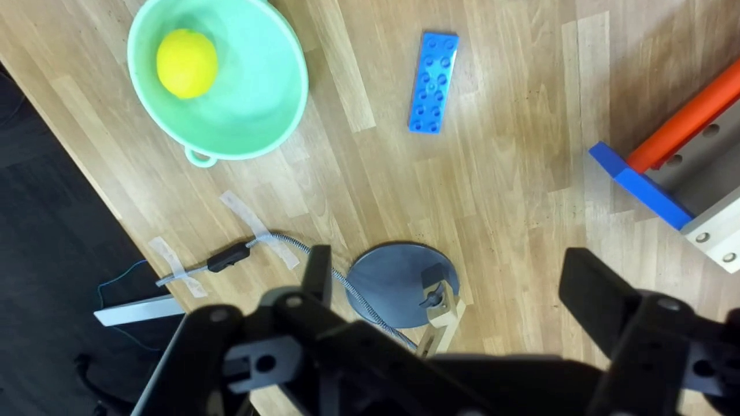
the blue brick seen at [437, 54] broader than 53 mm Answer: No
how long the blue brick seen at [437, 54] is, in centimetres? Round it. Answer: Approximately 9 cm
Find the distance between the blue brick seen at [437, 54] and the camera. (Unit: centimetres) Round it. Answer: Approximately 39 cm
